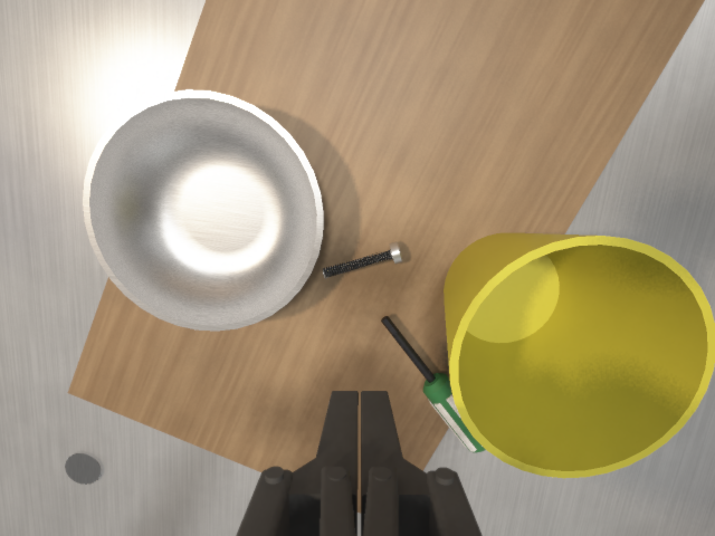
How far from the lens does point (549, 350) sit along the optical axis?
22.6cm

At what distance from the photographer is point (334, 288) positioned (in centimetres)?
24.2

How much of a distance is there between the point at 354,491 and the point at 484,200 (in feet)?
0.55

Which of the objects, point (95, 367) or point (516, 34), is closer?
point (516, 34)

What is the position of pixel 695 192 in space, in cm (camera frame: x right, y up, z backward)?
(17.5, 3.9, -23.0)

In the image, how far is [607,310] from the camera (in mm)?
201

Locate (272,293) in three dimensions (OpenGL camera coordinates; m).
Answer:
(-0.043, -0.013, -0.223)

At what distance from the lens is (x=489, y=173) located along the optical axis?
0.744ft

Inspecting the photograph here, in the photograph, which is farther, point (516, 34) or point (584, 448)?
point (516, 34)

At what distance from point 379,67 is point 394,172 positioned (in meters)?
0.05

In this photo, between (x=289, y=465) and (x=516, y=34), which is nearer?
(x=516, y=34)

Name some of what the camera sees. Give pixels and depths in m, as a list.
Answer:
- screwdriver [437,391]: 0.238 m
- coin [84,468]: 0.272 m
- cup [574,350]: 0.214 m
- bolt [364,261]: 0.230 m
- bowl [202,210]: 0.229 m

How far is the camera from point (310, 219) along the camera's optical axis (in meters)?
0.21

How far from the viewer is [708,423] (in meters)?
0.26

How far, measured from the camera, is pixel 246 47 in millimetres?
214

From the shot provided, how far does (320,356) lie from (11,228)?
0.593 feet

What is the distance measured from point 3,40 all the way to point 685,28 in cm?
32.8

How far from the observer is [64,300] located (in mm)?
249
